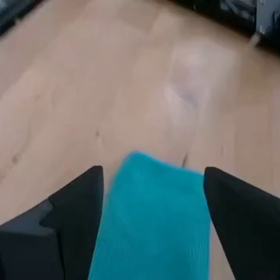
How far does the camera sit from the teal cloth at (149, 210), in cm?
around 20.5 cm

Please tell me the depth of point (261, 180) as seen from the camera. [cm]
around 26.4 cm

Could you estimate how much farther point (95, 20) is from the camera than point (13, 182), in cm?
around 13.3 cm

